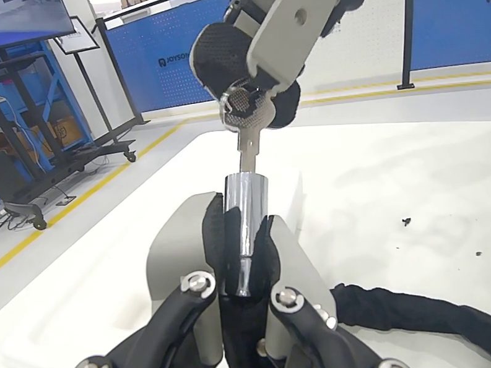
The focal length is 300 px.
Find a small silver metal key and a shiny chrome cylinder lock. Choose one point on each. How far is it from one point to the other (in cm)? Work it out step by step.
Small silver metal key: at (244, 124), depth ≈ 13.2 cm
Shiny chrome cylinder lock: at (246, 200), depth ≈ 12.3 cm
Difference in the image plane ≈ 3.5 cm
Depth difference = 13.2 - 12.3 = 0.9 cm
Straight-line distance = √(difference in the image plane² + depth difference²) = √(3.5² + 0.9²) = 3.6 cm
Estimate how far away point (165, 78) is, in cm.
323.5
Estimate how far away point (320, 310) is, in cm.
8.5
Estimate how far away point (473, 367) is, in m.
0.190
